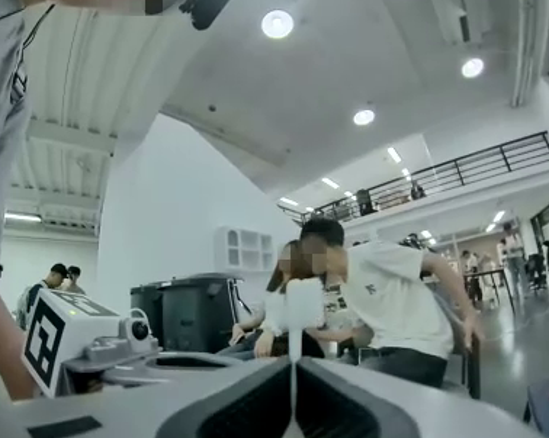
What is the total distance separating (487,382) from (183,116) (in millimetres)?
7029

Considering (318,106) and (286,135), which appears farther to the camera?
(286,135)

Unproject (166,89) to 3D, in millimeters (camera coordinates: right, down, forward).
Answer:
(-790, -954, 1448)

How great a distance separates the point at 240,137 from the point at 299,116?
5.989 feet

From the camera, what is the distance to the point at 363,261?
764 millimetres

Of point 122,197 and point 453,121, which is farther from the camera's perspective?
point 453,121

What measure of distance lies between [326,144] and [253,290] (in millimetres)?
5257

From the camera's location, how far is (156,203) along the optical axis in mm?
2566

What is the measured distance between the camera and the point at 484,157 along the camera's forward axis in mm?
3770

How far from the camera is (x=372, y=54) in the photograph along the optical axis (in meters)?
3.886

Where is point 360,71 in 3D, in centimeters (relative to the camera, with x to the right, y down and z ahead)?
(184.0, -338.7, 432.8)

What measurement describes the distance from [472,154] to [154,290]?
6.503 meters

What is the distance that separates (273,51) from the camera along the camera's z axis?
403.0cm

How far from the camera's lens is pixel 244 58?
4153 millimetres

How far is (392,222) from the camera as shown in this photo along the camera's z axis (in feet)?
16.449

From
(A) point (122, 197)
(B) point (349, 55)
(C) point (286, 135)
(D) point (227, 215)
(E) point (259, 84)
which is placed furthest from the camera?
(C) point (286, 135)

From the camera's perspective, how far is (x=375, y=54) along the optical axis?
12.742ft

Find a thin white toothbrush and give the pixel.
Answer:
(298, 312)
